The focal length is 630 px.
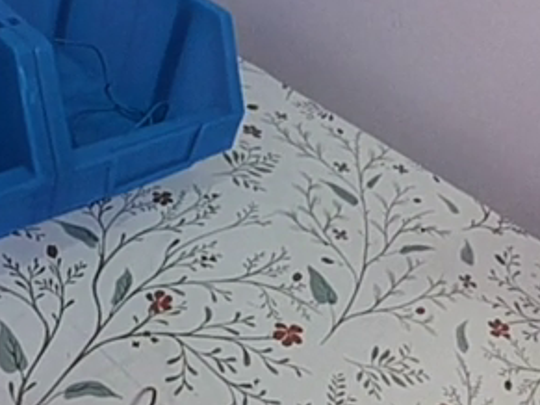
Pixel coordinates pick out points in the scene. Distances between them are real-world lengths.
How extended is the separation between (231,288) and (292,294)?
0.127 ft

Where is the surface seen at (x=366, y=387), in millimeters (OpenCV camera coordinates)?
(55, 105, 346)

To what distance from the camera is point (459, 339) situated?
0.402 meters

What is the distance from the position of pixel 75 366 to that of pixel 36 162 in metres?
0.105

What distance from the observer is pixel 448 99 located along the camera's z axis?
1.927 ft

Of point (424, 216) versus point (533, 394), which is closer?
point (533, 394)

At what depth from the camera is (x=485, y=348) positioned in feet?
1.318

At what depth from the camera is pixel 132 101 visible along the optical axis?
0.472 metres

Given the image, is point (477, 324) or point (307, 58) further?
point (307, 58)

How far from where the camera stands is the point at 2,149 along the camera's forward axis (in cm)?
32.1

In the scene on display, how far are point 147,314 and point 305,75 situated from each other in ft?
1.267

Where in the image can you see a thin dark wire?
(108, 86)

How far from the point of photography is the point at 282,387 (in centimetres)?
33.0

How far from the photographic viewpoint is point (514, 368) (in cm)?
39.5

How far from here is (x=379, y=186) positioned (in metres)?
0.514

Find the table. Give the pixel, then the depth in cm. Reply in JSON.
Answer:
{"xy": [396, 274], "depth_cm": 43.5}

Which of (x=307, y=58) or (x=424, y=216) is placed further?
(x=307, y=58)

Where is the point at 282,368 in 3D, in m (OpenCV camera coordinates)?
(0.007, 0.091, 0.339)

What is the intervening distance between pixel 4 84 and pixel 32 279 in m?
0.106
